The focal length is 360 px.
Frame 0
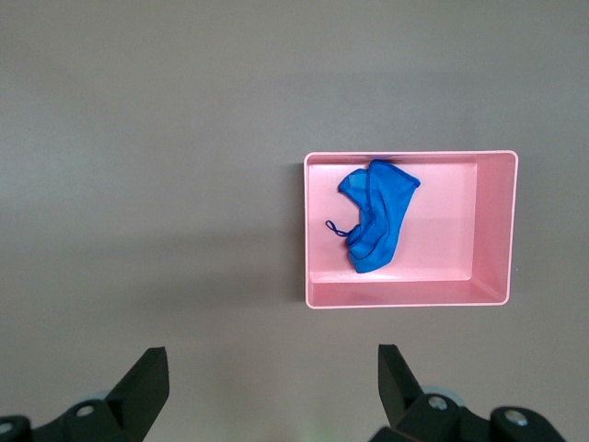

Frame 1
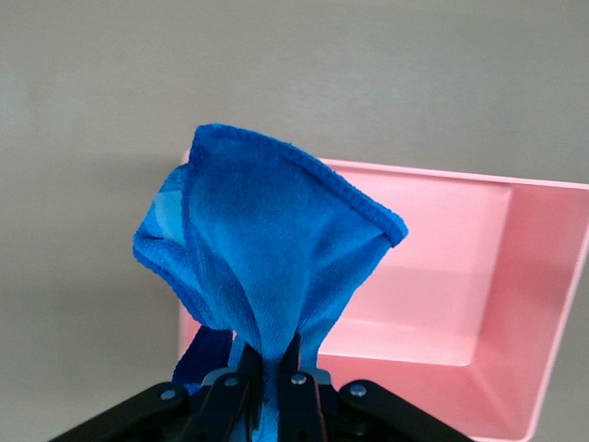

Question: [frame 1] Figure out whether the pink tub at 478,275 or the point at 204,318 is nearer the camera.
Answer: The point at 204,318

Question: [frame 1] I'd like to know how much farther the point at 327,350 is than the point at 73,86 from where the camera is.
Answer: 61 mm

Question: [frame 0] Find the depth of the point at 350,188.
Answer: 615 mm

